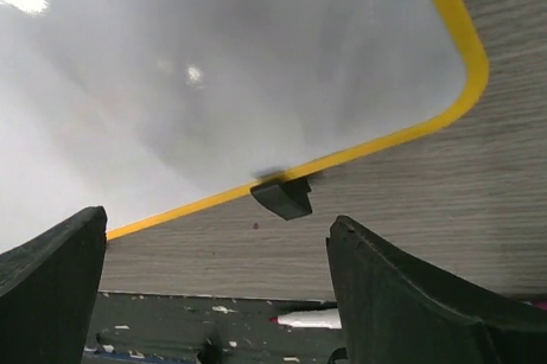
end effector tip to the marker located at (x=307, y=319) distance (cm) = 13.0
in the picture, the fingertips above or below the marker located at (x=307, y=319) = above
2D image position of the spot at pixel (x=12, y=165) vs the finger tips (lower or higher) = higher
